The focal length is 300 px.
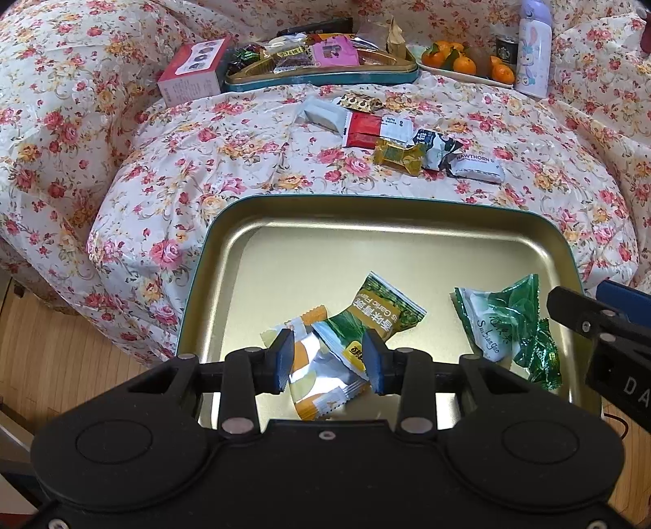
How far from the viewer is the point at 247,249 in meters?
0.251

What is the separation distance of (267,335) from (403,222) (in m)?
0.142

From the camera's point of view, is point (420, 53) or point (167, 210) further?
point (420, 53)

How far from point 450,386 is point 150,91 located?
555 mm

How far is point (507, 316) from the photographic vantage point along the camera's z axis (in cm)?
18.3

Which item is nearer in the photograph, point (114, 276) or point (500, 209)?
point (500, 209)

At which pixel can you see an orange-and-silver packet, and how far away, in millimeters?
(321, 382), 186 millimeters

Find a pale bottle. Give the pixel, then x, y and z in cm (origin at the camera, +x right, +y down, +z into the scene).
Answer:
[534,49], at (35.0, -36.7, 32.3)

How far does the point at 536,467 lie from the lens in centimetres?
3.9

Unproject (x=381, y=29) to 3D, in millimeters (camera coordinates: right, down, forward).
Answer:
(95, -427, 420)

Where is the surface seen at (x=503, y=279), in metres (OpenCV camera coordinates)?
(0.146, 0.012, 0.225)

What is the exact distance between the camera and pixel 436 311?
217mm

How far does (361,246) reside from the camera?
24.6cm

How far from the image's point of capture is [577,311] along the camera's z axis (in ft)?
0.357

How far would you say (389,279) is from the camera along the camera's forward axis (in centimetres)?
23.1

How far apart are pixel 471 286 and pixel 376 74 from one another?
1.087 ft

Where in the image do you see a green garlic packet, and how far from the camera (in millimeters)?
(379,313), 197 millimeters

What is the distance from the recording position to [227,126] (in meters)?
0.349

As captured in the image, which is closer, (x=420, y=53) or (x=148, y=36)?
(x=148, y=36)

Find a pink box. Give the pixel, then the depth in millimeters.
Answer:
[191,73], 346 millimeters

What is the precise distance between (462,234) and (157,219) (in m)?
0.295
